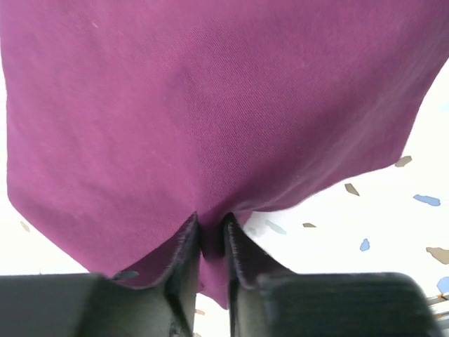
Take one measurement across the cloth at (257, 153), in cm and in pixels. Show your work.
Real size ≈ 27.1 cm
Edges: (8, 153), (400, 153)
Apparent size = 400 - 8 = 392 px
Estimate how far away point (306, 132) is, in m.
0.115
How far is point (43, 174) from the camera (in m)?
0.189
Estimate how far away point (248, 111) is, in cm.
11.7
